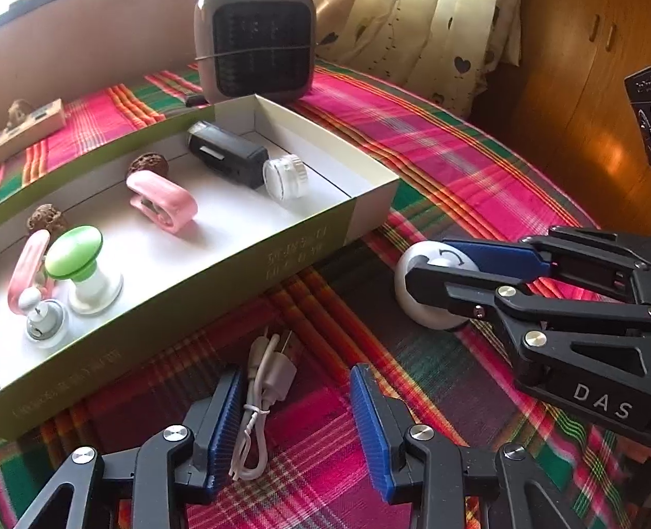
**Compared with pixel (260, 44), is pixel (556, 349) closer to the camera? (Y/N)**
Y

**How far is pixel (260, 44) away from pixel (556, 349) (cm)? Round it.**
31 centimeters

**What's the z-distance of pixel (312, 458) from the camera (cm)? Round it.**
10 centimeters

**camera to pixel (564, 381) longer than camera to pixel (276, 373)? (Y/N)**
N

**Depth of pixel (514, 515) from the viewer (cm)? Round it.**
4 centimeters

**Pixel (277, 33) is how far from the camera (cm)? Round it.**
24 centimeters

